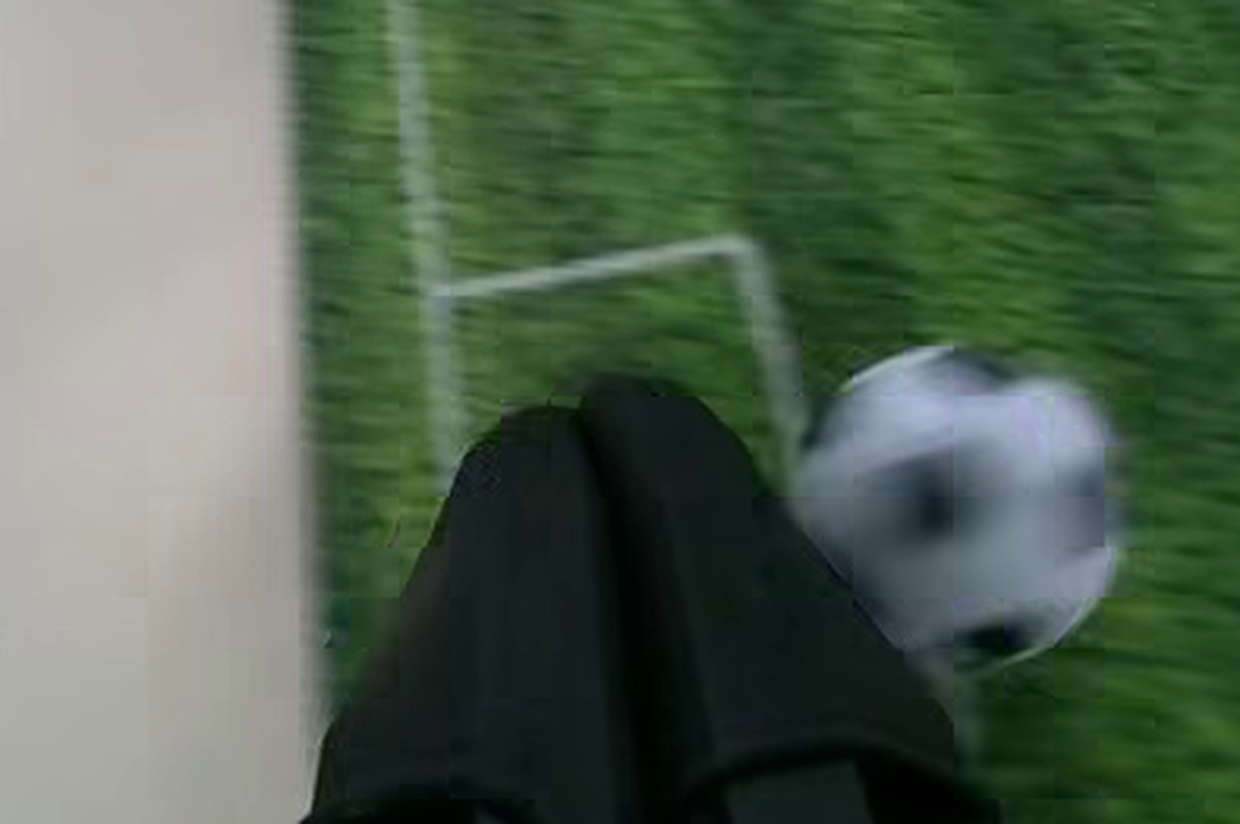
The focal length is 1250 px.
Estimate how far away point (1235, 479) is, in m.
0.102
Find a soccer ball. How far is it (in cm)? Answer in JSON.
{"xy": [952, 479], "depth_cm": 8.2}
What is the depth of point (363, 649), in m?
0.102
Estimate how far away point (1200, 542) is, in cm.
10.0
